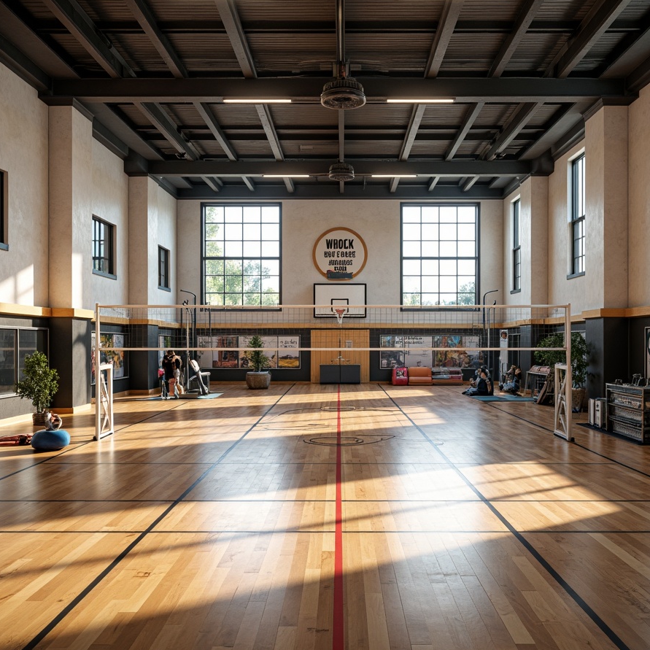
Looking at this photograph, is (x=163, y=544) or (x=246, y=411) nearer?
(x=163, y=544)

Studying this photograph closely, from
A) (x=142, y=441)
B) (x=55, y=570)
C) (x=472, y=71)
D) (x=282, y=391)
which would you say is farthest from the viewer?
(x=282, y=391)

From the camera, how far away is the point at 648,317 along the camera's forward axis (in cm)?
1204

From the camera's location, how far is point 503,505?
20.8 ft

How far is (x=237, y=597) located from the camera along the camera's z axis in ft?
13.3

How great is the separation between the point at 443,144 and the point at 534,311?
5550 millimetres

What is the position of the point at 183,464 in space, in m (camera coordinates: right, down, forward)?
(-1.85, 1.82, 8.54)

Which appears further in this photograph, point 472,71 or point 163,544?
point 472,71

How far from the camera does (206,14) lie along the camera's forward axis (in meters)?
10.6

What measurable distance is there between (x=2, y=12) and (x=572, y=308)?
13930 mm

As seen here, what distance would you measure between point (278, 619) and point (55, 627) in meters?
1.24

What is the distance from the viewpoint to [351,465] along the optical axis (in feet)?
27.4

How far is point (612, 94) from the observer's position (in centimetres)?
1273

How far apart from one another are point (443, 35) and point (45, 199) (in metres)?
8.37

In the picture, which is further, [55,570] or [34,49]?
[34,49]

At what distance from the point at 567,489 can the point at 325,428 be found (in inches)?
213

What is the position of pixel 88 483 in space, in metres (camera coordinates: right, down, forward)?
(-2.71, 1.81, 7.50)

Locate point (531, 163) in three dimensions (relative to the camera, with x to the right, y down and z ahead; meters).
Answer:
(6.06, -4.75, 18.79)

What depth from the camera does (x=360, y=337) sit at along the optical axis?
904 inches

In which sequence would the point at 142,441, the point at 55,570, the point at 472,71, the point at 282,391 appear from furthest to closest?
the point at 282,391 → the point at 472,71 → the point at 142,441 → the point at 55,570

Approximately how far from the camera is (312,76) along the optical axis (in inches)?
502

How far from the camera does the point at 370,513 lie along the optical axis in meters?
6.07

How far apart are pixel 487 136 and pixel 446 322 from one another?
7.49 meters
